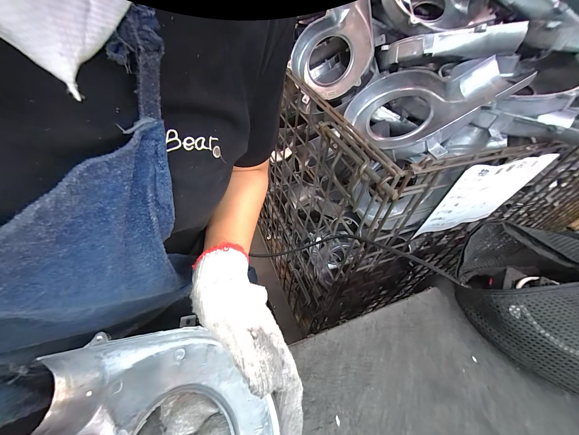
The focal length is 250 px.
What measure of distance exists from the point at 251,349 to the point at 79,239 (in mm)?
131

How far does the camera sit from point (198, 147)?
197 mm

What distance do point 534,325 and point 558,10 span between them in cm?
42.9

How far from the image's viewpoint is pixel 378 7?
1.500 ft

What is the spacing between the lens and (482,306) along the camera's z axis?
26.2cm

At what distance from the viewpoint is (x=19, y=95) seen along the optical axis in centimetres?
12.7

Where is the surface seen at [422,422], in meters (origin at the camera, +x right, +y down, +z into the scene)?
(0.117, 0.180, 0.219)

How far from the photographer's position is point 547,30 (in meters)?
0.345

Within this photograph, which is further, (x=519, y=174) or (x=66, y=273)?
(x=519, y=174)

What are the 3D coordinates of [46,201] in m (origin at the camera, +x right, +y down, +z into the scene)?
(-0.118, -0.008, 0.121)

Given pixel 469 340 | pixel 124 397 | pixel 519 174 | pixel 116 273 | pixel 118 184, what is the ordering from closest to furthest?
pixel 118 184, pixel 116 273, pixel 124 397, pixel 469 340, pixel 519 174

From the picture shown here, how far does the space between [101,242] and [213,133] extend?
0.367 feet

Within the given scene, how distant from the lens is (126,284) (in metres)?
0.197

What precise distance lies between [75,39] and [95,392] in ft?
0.868

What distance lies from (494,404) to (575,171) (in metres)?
0.625

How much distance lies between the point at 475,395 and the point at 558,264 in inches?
7.26

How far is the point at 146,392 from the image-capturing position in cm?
20.8

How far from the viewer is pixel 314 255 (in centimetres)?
63.6

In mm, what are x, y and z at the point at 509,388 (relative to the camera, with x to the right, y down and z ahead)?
(213, 165, 241)

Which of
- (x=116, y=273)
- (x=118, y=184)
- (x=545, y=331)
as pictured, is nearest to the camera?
(x=118, y=184)

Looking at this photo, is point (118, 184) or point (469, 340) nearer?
point (118, 184)

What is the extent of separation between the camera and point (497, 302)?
0.250 metres

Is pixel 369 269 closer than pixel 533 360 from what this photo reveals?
No
